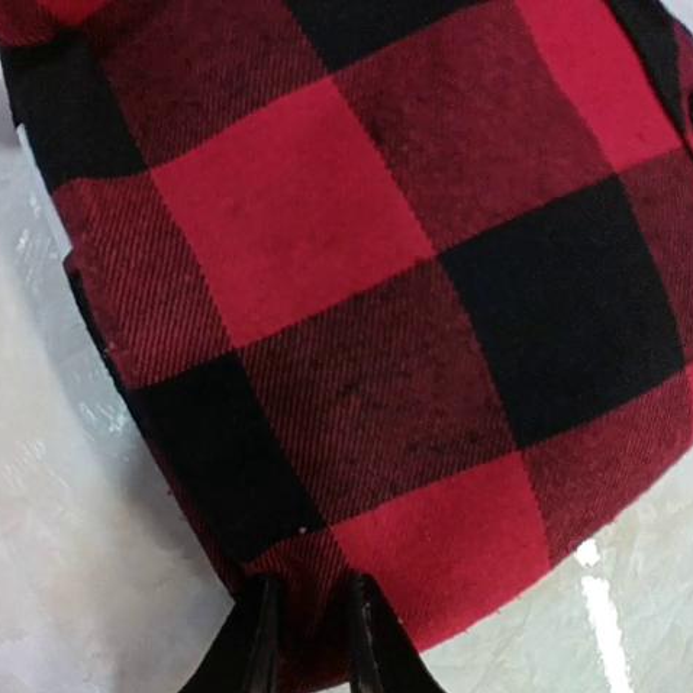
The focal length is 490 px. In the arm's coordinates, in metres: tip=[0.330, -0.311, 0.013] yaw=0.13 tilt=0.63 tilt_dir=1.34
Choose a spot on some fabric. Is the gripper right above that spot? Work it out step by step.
Fabric: pixel (402, 290)
Spot straight below the gripper: (312, 596)
Gap right in the picture ≈ 0.011 m
Gap up in the picture ≈ 0.059 m
Picture right, in the arm's axes = (cos(yaw), sin(yaw)) = (cos(0.13), sin(0.13)) = (0.992, 0.130)
Picture up, in the arm's axes = (-sin(yaw), cos(yaw)) = (-0.130, 0.992)
Move = gap right · picture right + gap up · picture up = 0.011 · (0.992, 0.130) + 0.059 · (-0.130, 0.992) = (0.003, 0.060) m
New position = tip + move = (0.330, -0.311) + (0.003, 0.060) = (0.333, -0.251) m
Length of the move = √(0.003² + 0.060²) = 0.060 m
Lined up (within 0.02 m)? 0.060 ≥ 0.02, so no
